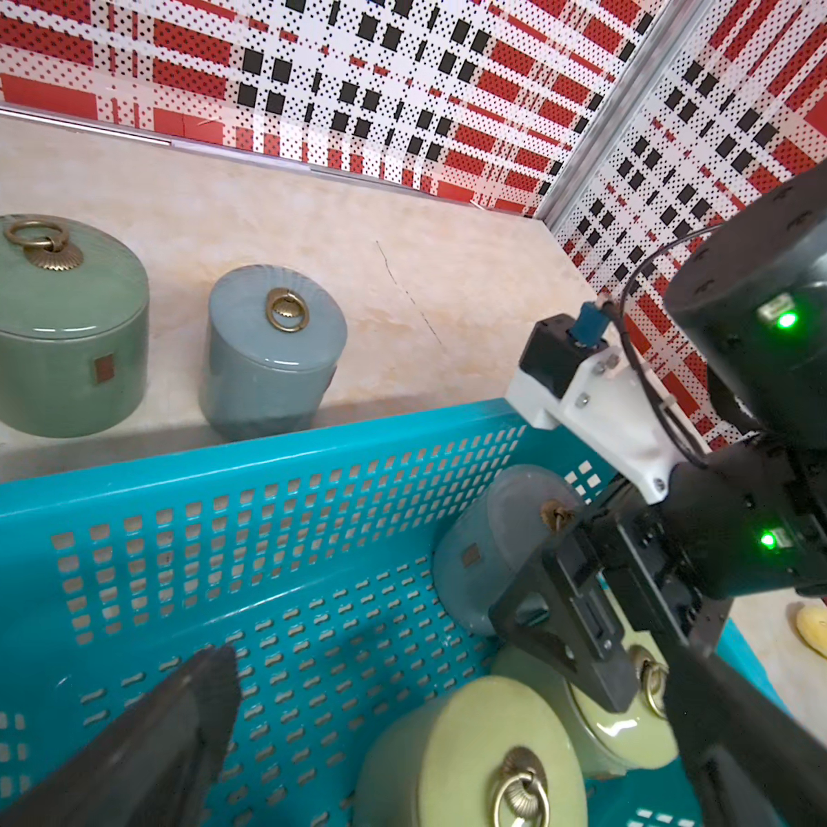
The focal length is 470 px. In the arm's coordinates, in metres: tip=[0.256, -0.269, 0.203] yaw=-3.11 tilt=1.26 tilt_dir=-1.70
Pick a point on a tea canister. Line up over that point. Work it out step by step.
Tea canister: pixel (490, 531)
Spot straight below the gripper: (265, 785)
Error right in the image ≈ 0.079 m
Error up in the image ≈ 0.102 m
Image right, in the arm's axes = (cos(yaw), sin(yaw)) = (cos(-3.11), sin(-3.11)) = (-1.000, -0.032)
Image up, in the arm's axes = (-sin(yaw), cos(yaw)) = (0.032, -1.000)
Move = error right * image right + error up * image up = 0.079 * (-1.000, -0.032) + 0.102 * (0.032, -1.000) = (-0.076, -0.105) m
New position = tip + move = (0.256, -0.269) + (-0.076, -0.105) = (0.180, -0.374) m
Distance to move = sqrt((-0.076)^2 + (-0.105)^2) = 0.130 m
Lined up already (within 0.02 m)? 0.130 >= 0.02, so no
